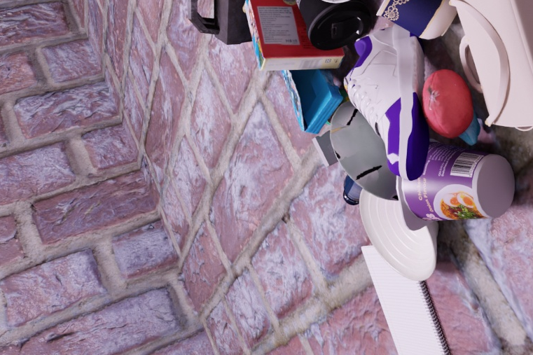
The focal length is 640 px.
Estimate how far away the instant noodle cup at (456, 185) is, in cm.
87.2
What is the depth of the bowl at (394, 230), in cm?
104.3
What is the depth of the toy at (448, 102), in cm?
83.7
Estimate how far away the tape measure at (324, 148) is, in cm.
120.0
